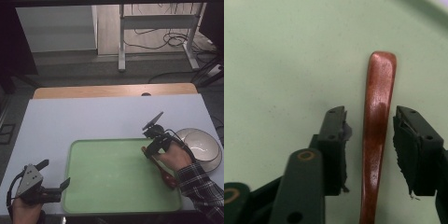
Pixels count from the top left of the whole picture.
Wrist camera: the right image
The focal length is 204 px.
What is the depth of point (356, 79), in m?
0.125
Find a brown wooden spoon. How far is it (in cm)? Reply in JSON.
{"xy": [377, 126], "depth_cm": 12.2}
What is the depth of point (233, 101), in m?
0.137
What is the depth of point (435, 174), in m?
0.075
